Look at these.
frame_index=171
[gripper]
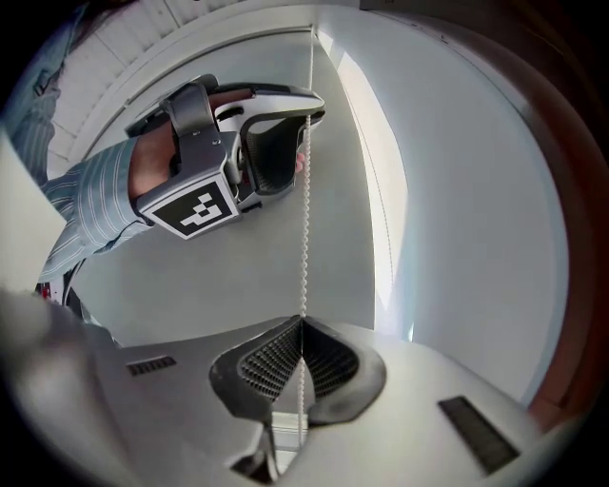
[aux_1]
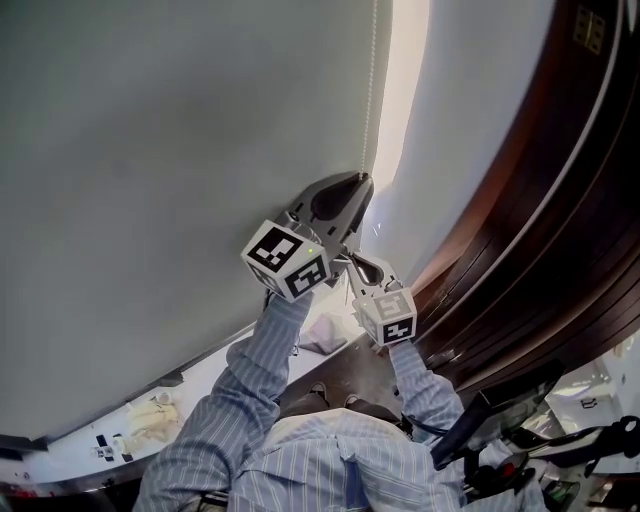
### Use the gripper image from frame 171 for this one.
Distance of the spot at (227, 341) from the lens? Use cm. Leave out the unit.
6.0

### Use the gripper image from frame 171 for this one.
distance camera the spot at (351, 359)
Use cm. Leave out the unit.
5.7

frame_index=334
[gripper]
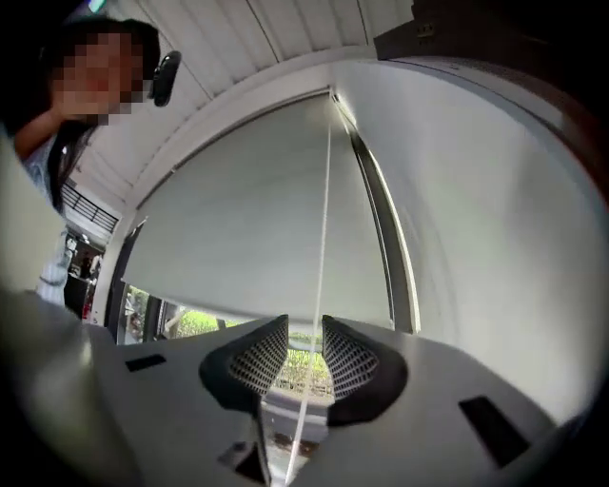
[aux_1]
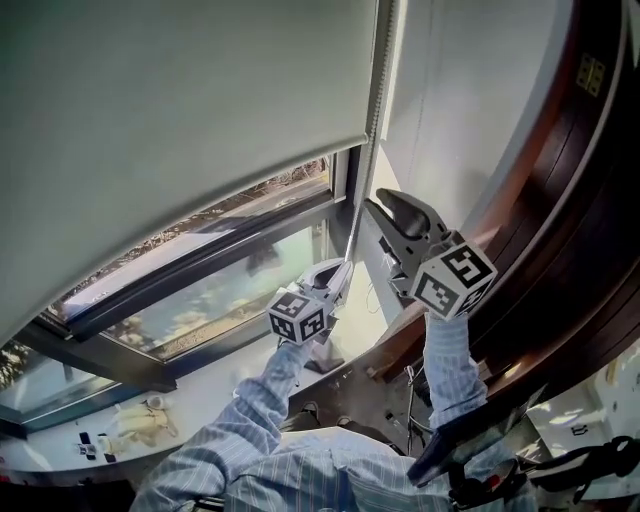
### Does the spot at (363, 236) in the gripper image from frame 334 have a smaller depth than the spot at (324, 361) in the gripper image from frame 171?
no

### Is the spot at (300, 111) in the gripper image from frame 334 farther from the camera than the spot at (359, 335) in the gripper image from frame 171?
yes

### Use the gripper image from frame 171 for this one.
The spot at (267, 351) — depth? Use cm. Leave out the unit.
6.6

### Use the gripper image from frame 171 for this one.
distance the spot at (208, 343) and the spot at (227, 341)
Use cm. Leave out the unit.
1.0

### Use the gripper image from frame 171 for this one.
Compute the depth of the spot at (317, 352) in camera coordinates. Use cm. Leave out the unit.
8.3

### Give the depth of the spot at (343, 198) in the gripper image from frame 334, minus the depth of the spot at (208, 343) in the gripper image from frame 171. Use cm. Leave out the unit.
29.9

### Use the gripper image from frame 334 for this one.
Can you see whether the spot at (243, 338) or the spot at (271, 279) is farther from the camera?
spot at (271, 279)

